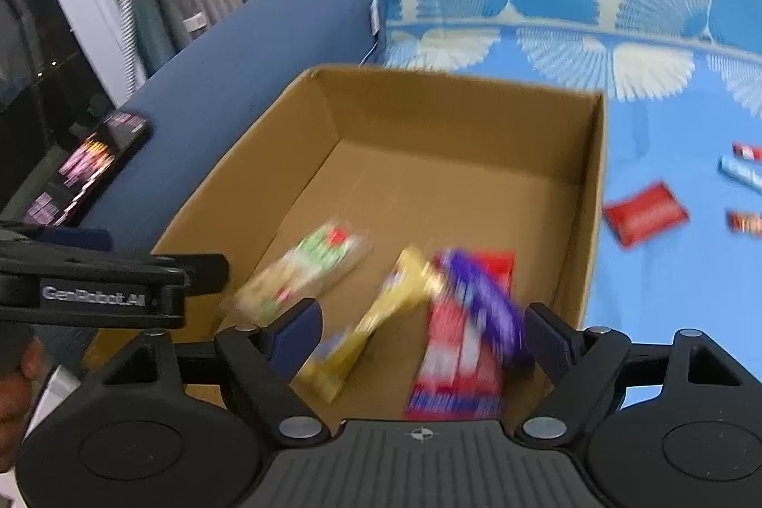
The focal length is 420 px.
Prompt: Which way must the red packet move to be centred horizontally in the photo, right or left?
Response: left

Prompt: Is the purple wrapper too wide to be grasped by fingers that can open only to 1.5cm? (yes/no)
Response: yes

Prompt: Someone wants to drag the purple wrapper to the red packet. Do they drag it right or left in the picture?
Response: right

Prompt: In terms of the image's left and right, which way does the lit phone go to reach the red pack?
Response: right

Prompt: Up or down in the image: which way must the purple wrapper move to reach the red packet?
Response: up

Prompt: The yellow bar is the destination. Which way should the red packet be pushed: left or right?
Response: left

Prompt: Take the red pack as the reference point: in the frame, is the red packet up or down from it?
Response: up

